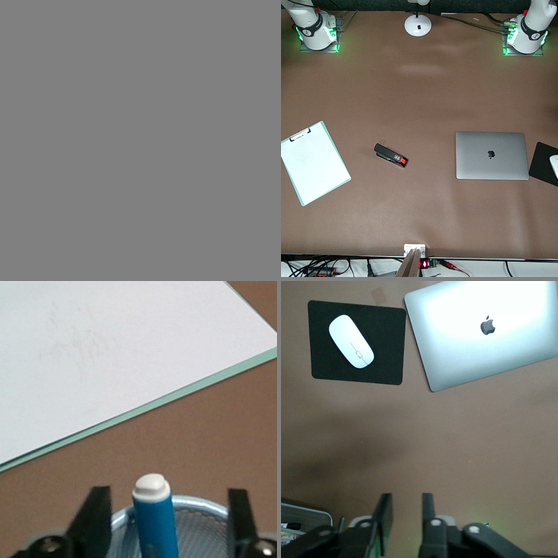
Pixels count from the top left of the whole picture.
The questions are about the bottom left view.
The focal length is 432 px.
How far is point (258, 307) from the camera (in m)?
0.459
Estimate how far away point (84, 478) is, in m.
0.284
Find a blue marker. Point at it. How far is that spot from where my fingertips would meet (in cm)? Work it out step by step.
Where the fingertips would meet: at (171, 513), depth ≈ 16.4 cm
Blue marker: at (157, 550), depth ≈ 16.6 cm
Forward = object depth - fingertip depth = 16.6 - 16.4 = 0.2 cm
Right of the fingertips ≈ -0.6 cm
Down from the fingertips ≈ 1.6 cm
Straight-line distance = √(forward² + right² + down²) = √(0.2² + (-0.6)² + 1.6²) = 1.7 cm
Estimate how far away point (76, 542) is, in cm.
12.0
